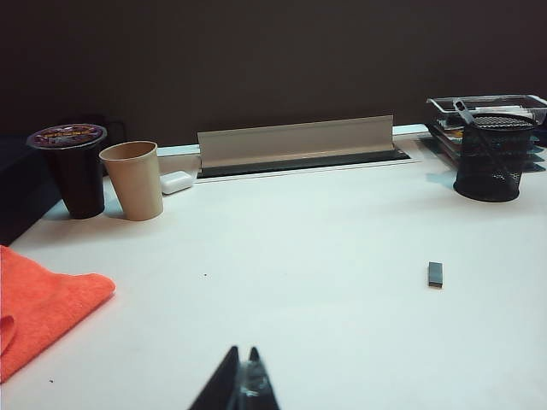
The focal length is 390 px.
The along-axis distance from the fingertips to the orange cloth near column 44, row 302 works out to 0.214 meters.
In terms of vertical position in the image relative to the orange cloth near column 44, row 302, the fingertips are further down.
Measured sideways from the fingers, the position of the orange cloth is 0.218 meters to the left.
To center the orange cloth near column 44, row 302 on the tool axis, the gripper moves 0.218 meters to the left and 0.182 meters down.
